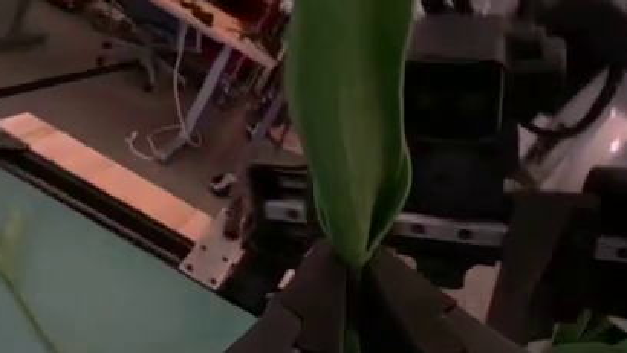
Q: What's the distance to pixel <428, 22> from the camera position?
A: roughly 19.1 centimetres
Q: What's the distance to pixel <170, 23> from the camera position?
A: roughly 340.1 centimetres
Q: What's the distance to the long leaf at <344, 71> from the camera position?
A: roughly 8.9 centimetres
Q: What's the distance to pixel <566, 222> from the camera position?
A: roughly 16.8 centimetres
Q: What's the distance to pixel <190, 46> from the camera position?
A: roughly 337.0 centimetres
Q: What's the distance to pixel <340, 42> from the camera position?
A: roughly 8.7 centimetres
